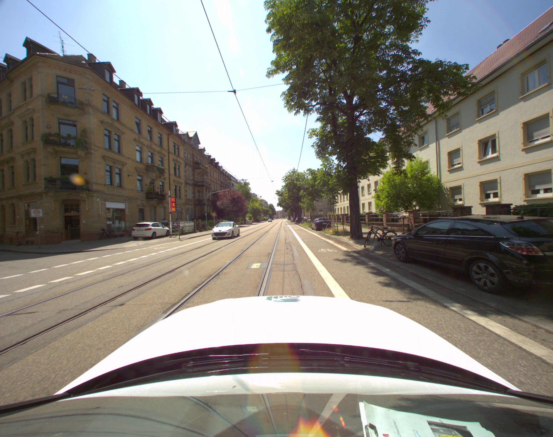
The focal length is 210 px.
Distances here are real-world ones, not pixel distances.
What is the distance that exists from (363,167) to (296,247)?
5.57 meters

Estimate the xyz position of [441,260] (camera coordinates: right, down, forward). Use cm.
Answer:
(384, 101, 495)

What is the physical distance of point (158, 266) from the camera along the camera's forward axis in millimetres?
6724

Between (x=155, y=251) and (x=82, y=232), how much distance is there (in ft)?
62.2

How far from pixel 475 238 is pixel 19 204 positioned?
32156mm

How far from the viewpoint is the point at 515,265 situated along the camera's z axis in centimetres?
348

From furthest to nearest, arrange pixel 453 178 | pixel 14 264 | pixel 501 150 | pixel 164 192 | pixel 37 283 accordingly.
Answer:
pixel 164 192 > pixel 453 178 > pixel 501 150 > pixel 14 264 > pixel 37 283

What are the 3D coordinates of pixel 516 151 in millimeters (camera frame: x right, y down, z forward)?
(14470, -3961, 12657)

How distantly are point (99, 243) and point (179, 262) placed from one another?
1307 centimetres

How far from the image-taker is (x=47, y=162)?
17.5m

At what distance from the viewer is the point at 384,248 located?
8739 mm

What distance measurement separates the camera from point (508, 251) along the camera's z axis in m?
3.53

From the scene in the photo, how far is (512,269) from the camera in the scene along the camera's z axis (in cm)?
350

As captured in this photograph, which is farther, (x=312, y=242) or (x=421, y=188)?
(x=421, y=188)

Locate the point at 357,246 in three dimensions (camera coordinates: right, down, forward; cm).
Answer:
(363, 134, 967)

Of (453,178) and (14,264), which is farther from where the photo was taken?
(453,178)

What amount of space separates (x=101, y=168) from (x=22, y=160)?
6283 millimetres

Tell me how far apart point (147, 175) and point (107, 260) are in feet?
74.4

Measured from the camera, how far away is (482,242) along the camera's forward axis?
3.97 metres

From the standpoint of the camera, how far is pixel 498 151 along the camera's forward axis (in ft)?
44.8

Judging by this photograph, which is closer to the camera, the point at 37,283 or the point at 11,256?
the point at 37,283

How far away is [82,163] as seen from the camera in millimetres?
18685

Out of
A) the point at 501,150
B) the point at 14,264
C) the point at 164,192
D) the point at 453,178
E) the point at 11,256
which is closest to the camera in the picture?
the point at 14,264
